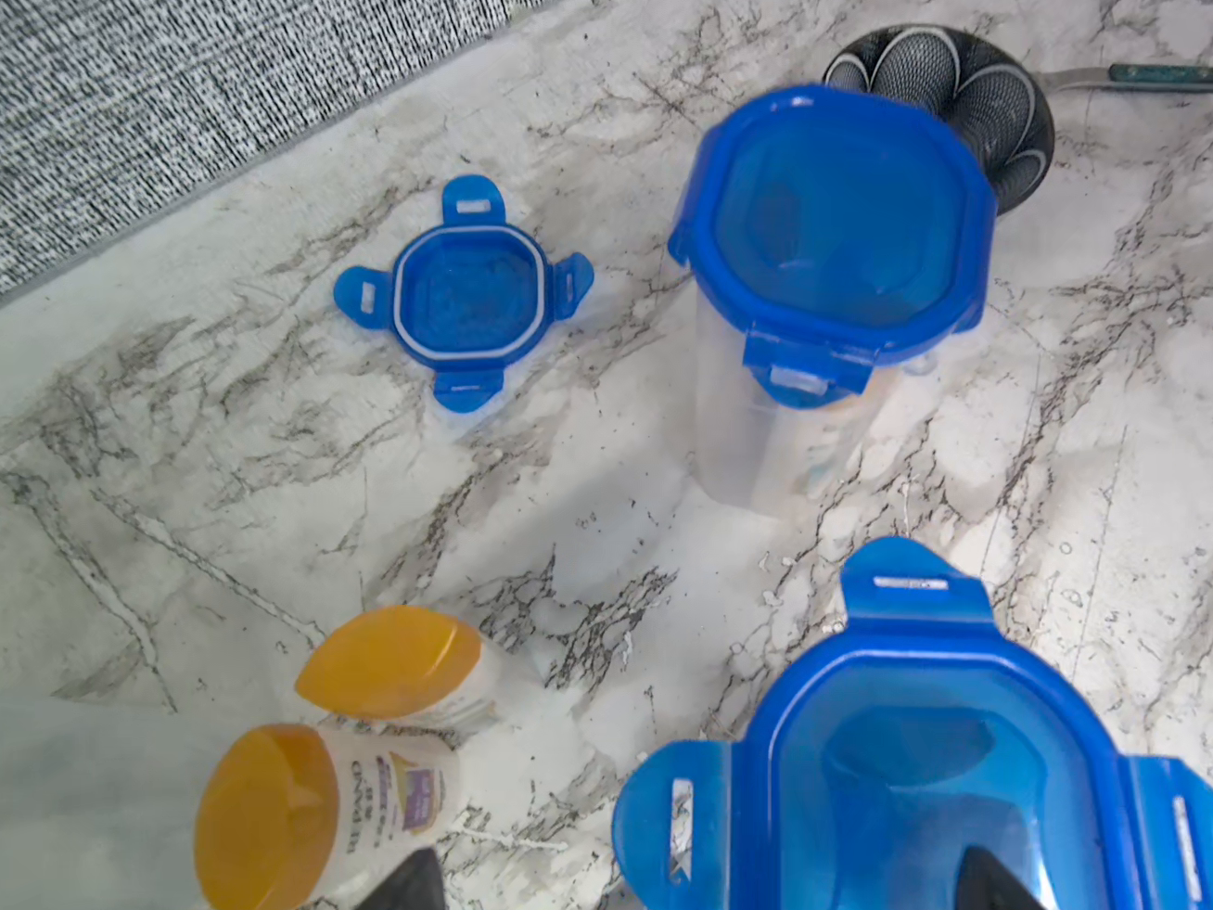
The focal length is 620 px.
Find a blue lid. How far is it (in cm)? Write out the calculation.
Position in the image: (471, 297)
Edges: (405, 348), (518, 229)
Size in pixels = √((518 - 405)² + (348 - 229)²) = 164 px
Real size ≈ 8.1 cm
Depth = focal length × real size / size in pixels = 620 × 8.1 / 164 = 30.6 cm
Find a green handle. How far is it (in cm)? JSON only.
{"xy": [1132, 77], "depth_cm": 37.1}
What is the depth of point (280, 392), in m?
0.295
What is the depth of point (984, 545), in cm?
29.1
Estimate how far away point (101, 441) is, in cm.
28.4
